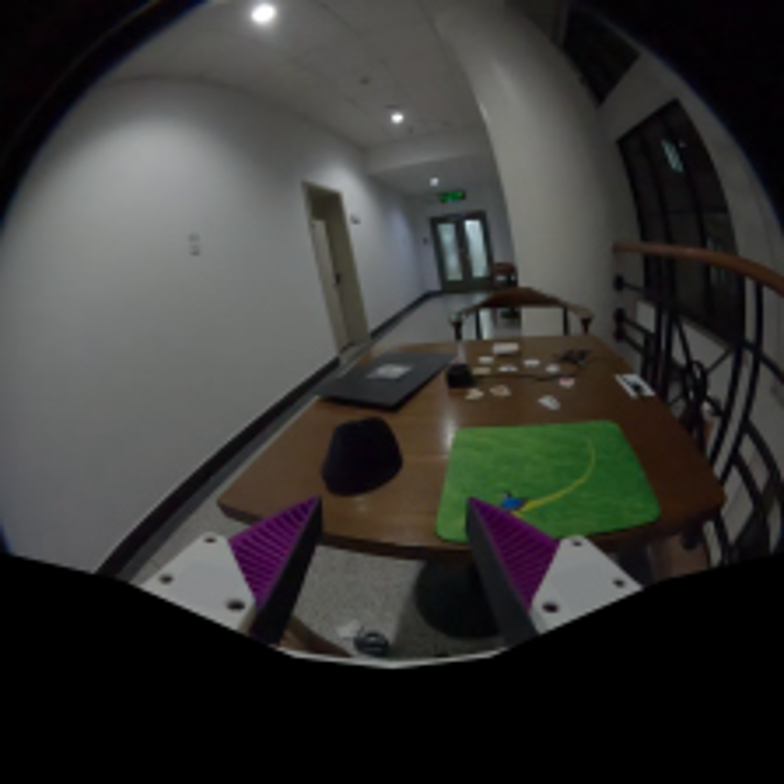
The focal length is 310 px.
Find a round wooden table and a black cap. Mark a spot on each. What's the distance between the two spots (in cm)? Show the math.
Round wooden table: at (439, 428), depth ≈ 47.0 cm
Black cap: at (358, 453), depth ≈ 36.7 cm
Offset in the image plane ≈ 11.5 cm
Depth offset = 47.0 - 36.7 = 10.3 cm
Total distance = sqrt(offset in the image plane^2 + depth offset^2) = sqrt(11.5^2 + 10.3^2) = 15.4 cm
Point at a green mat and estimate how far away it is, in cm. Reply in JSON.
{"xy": [561, 474], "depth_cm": 31.5}
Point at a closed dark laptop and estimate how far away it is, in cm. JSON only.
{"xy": [386, 372], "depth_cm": 71.0}
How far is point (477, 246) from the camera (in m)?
5.990
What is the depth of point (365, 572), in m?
1.006
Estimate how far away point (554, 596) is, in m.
0.064
